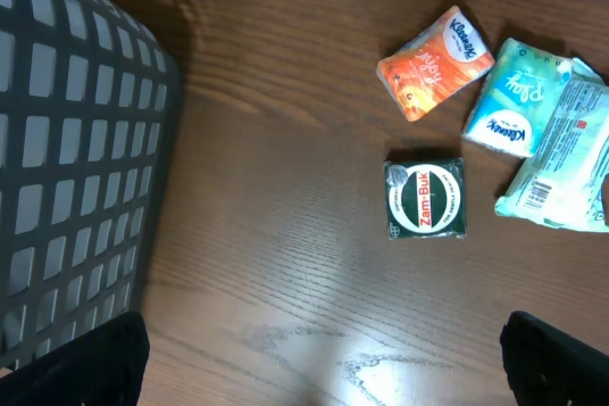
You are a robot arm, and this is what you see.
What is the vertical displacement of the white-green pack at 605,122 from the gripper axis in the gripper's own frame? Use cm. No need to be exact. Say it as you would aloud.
up by one centimetre
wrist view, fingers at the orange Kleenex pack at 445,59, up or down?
up
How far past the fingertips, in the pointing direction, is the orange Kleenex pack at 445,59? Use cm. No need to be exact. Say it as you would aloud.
twenty-two centimetres
